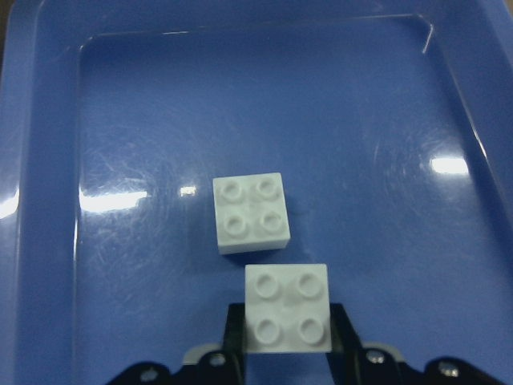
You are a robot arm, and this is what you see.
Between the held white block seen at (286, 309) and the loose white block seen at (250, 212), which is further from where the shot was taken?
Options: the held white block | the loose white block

the loose white block

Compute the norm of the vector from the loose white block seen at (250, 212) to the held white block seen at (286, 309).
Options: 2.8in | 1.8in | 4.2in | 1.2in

1.8in

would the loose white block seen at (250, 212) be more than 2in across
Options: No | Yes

No

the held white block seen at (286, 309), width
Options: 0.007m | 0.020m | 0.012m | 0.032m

0.032m

